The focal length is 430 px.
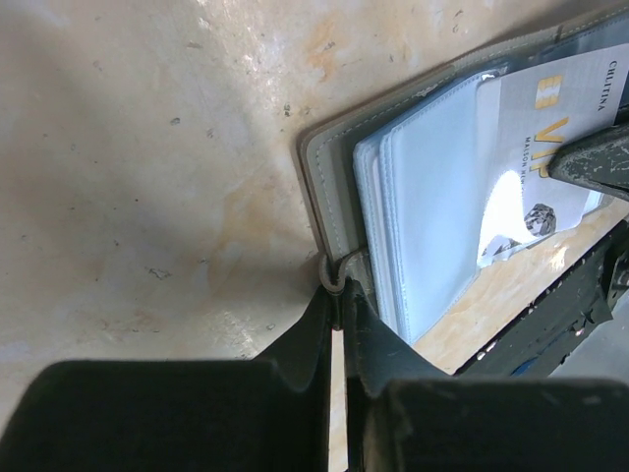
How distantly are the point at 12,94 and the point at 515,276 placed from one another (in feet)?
0.770

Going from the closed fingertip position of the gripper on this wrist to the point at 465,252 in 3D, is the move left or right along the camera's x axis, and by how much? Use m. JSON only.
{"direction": "right", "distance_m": 0.053}

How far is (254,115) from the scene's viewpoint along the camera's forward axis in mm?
107

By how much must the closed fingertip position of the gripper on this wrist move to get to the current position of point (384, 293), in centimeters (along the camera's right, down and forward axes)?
(1.6, 0.1, 0.1)

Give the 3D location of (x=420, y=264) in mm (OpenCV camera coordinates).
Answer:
(39, 10, 153)

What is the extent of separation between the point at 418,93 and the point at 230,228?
2.73 inches

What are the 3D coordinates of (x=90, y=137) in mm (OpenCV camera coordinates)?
(-46, -20, 90)

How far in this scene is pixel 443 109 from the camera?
0.128 m

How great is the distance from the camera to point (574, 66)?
0.139m

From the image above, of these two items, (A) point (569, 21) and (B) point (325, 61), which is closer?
(B) point (325, 61)

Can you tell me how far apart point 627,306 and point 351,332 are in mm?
413

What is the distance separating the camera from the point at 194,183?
10.7 centimetres

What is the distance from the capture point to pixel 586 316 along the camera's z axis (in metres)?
0.319

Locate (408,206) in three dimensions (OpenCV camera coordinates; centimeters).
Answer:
(3.0, -0.9, 13.5)

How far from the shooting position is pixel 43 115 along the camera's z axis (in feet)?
0.277

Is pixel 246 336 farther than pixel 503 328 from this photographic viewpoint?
No

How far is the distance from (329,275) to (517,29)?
107 millimetres

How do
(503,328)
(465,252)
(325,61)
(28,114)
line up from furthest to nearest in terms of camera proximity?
1. (503,328)
2. (465,252)
3. (325,61)
4. (28,114)

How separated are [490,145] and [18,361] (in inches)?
6.09

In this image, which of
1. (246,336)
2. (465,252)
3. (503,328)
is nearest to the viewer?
(246,336)

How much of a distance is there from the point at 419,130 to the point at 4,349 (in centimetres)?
12.0

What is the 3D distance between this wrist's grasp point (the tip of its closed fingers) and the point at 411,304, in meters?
0.031

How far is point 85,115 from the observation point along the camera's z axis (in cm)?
8.8

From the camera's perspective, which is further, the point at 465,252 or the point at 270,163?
the point at 465,252

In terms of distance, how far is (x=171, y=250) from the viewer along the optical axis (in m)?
0.113

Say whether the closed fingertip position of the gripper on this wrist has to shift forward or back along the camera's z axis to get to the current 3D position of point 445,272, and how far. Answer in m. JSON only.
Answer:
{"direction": "forward", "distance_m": 0.019}

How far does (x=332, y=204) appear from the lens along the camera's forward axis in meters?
0.130
